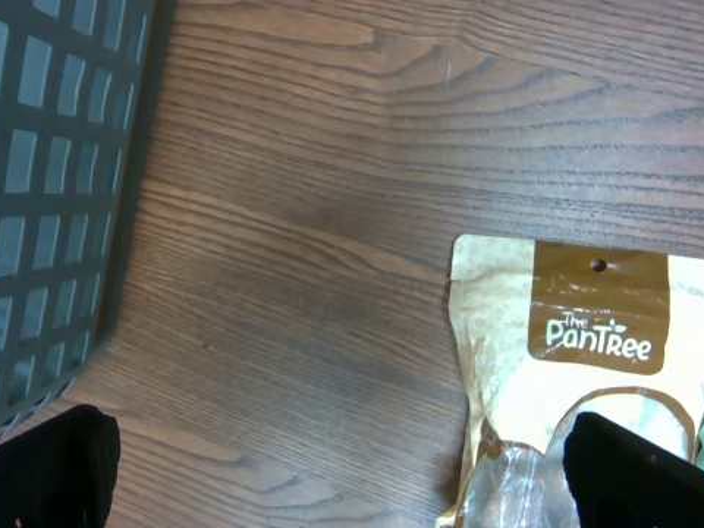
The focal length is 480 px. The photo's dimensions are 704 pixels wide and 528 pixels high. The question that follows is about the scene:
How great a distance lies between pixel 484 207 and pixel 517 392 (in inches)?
4.09

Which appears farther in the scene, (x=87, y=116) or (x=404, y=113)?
(x=404, y=113)

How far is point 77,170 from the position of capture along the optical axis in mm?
226

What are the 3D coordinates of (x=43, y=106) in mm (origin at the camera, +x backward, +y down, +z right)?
(-193, -66, -129)

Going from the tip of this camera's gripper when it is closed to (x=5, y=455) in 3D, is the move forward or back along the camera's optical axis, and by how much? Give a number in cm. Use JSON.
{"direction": "back", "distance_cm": 2.7}

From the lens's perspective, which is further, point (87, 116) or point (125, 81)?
point (125, 81)

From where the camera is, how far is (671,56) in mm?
255

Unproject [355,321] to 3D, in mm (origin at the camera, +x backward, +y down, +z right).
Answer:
(-298, 36, 2)

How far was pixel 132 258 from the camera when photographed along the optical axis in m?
0.32

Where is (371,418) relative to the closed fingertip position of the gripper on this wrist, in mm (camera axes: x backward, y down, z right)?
(-208, 65, 16)

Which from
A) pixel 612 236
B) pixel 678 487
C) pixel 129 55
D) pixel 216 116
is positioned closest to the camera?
pixel 678 487

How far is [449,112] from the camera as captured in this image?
0.28 m

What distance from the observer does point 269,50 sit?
289 mm

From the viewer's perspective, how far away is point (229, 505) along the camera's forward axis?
1.076 ft

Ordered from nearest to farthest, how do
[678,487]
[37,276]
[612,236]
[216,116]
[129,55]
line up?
[678,487] < [37,276] < [129,55] < [612,236] < [216,116]

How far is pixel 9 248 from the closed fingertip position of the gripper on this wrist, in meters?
0.18

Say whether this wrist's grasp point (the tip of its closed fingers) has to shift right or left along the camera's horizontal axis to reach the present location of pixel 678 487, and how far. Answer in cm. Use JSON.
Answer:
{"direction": "right", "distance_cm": 4.9}

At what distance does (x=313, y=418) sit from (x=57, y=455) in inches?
9.59

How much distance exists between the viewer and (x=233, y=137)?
29.8 cm

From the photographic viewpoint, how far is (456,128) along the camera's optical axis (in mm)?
276

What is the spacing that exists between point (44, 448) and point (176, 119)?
267 mm

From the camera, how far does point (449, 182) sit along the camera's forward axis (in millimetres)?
280

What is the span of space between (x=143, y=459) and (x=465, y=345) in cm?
24.4

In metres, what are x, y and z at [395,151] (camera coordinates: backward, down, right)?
(-0.283, -0.066, 0.025)

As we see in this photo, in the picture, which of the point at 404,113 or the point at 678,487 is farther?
the point at 404,113

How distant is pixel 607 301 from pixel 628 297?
0.01 meters
